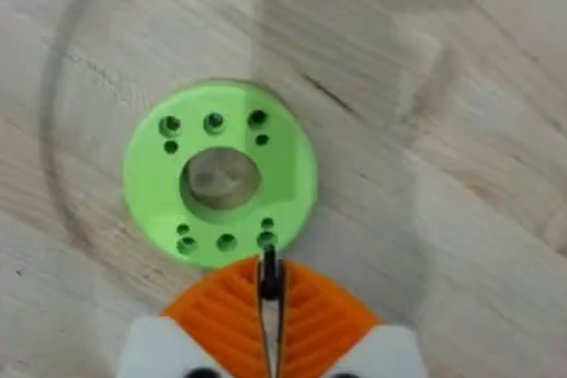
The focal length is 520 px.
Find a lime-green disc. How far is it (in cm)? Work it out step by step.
Pixel: (221, 116)
Edges: (126, 199), (310, 145)
Apparent size = √((310 − 126)² + (199 − 145)²) = 192 px
Actual size ≈ 8.7 cm
Distance from the camera = focal length × actual size / apparent size = 520 × 8.7 / 192 = 23.6 cm
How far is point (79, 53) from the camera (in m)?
0.230
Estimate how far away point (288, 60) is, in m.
0.234
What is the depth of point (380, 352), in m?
0.152
